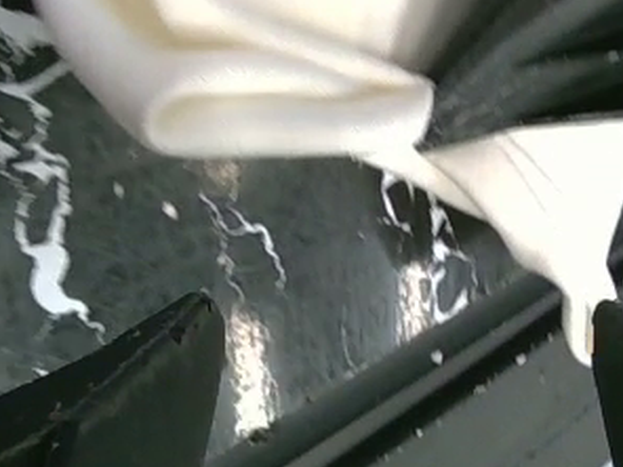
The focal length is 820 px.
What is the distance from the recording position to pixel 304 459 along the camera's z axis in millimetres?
279

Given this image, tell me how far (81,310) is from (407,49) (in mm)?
106

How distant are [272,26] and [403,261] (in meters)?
0.108

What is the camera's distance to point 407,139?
0.702 feet

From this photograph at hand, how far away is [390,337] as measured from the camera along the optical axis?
0.917 ft

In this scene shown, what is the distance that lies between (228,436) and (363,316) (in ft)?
0.183

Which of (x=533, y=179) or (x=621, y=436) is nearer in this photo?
(x=621, y=436)

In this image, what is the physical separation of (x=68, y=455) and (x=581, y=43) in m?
0.166

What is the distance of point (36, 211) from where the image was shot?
183mm

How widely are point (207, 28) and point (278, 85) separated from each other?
20 mm

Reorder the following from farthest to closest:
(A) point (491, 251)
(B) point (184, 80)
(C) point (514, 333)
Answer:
(C) point (514, 333) → (A) point (491, 251) → (B) point (184, 80)

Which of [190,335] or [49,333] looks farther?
[49,333]

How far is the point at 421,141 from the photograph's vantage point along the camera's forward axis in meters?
0.225

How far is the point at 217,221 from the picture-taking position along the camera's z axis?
21.5 cm

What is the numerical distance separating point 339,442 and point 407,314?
51 mm

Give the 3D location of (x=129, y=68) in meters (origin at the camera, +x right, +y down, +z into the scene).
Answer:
(-0.034, -0.031, 0.159)

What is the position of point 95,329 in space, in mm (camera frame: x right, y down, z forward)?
(-50, 22, 203)

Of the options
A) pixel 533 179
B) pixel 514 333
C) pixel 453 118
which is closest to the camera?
pixel 453 118

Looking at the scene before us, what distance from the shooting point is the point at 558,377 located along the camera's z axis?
0.373m

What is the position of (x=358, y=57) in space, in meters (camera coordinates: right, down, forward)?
(0.012, -0.044, 0.204)

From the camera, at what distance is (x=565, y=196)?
0.249 meters

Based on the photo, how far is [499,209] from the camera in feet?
0.800

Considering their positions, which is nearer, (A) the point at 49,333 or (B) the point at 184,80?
(B) the point at 184,80
